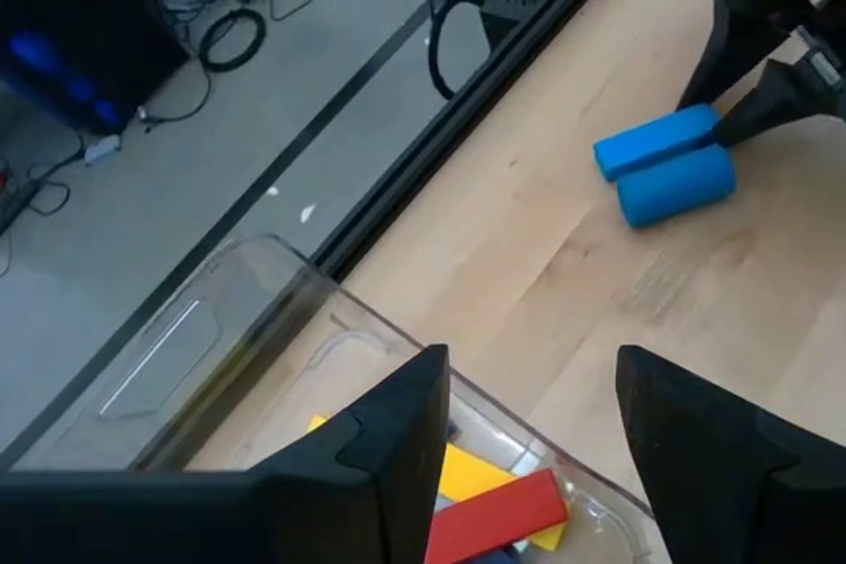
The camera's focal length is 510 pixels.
> Sweeping across the picture rightward, which of the red block near (491, 519) or the blue bar block near (665, 138) gets touched first?
The red block.
> Which is nearer the left edge of the frame, the blue bar block near (665, 138) or the red block near (491, 519)?
The red block.
